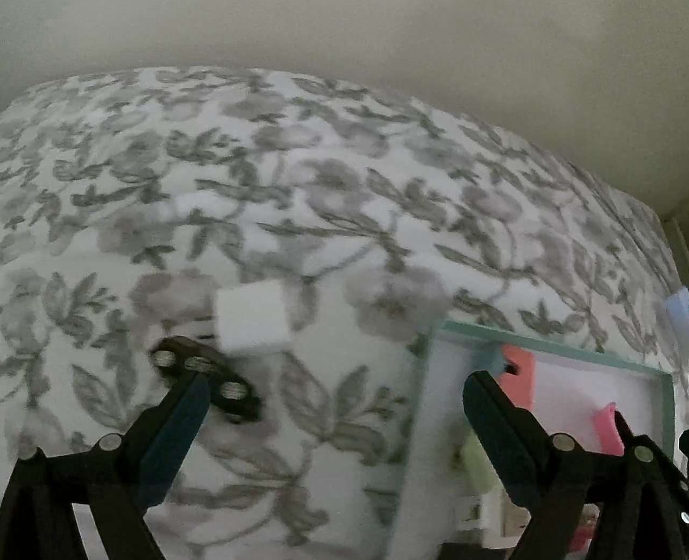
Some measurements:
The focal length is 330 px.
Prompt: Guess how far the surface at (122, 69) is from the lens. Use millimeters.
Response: Seen from the camera, the surface at (122, 69) lies at a depth of 379 mm.

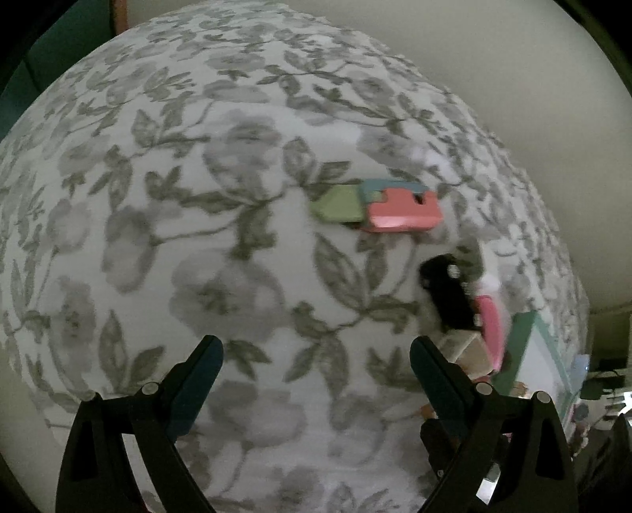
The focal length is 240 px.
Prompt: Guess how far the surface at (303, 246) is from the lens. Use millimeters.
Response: Seen from the camera, the surface at (303, 246) lies at a depth of 161 mm.

